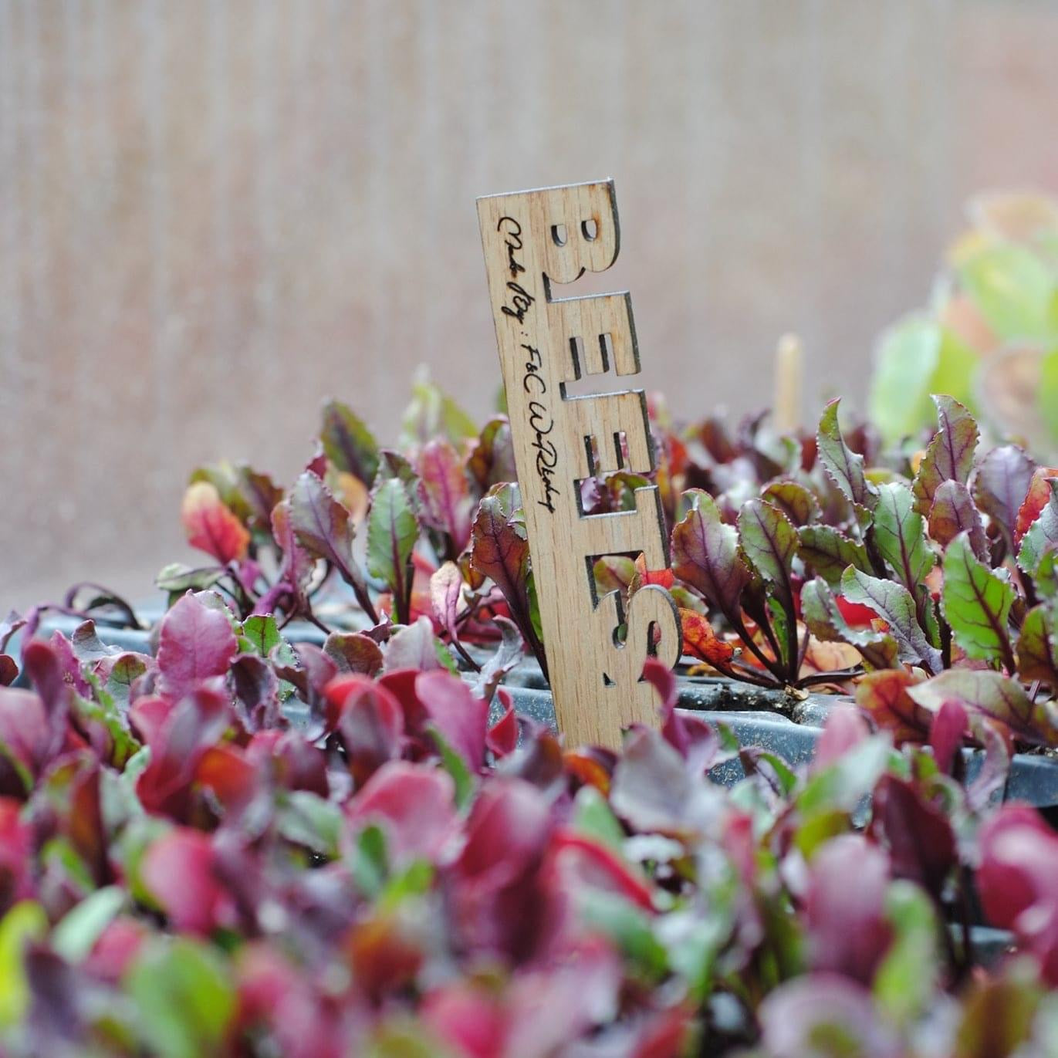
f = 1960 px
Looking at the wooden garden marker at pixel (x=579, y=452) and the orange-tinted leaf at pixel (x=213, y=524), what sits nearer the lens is the wooden garden marker.
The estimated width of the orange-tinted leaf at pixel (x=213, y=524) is 0.017 m.
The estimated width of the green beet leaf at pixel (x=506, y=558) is 0.015 m.
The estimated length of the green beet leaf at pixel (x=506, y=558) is 0.049 m.
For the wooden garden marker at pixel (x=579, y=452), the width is 0.033 m.
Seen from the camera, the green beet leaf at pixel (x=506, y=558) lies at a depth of 0.504 m.
